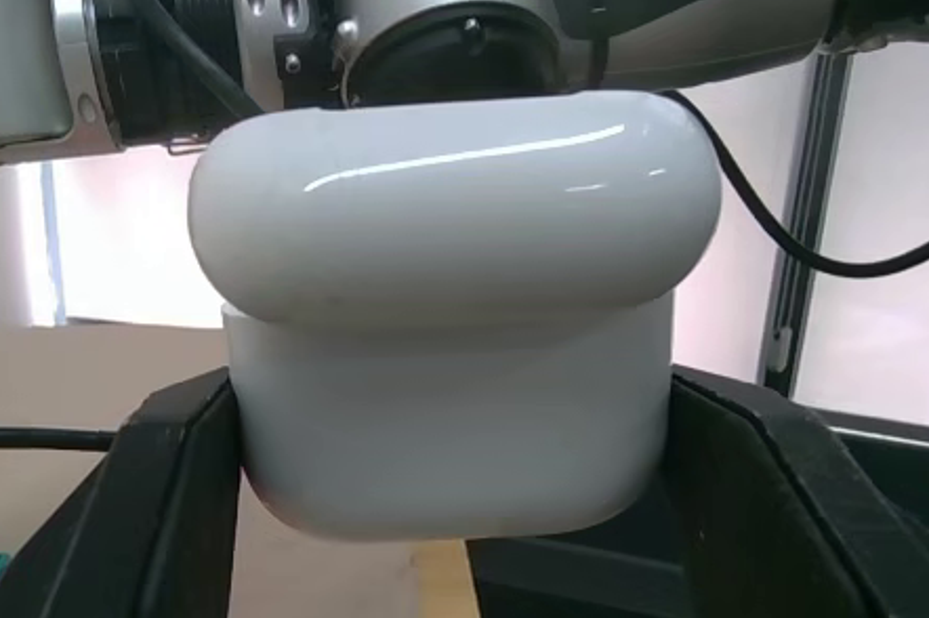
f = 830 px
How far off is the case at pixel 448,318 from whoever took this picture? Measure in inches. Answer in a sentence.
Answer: From the lens, the case at pixel 448,318 is about 3.2 in away.
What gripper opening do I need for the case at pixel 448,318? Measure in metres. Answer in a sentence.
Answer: From the image, the width of the case at pixel 448,318 is estimated at 0.047 m.
